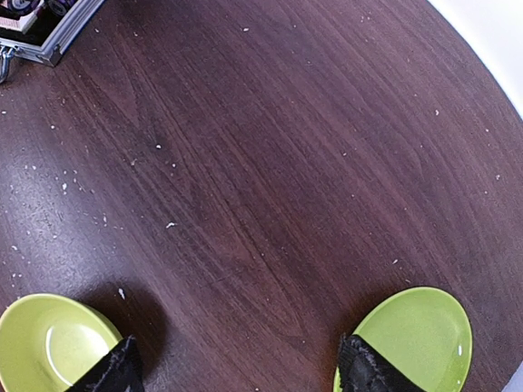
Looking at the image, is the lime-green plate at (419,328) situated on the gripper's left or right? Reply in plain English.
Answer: With respect to the fingers, the lime-green plate at (419,328) is located on the right.
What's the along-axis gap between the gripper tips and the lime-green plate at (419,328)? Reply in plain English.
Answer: Looking down the gripper's axis, the fingertips are behind the lime-green plate at (419,328) by 9.6 centimeters.
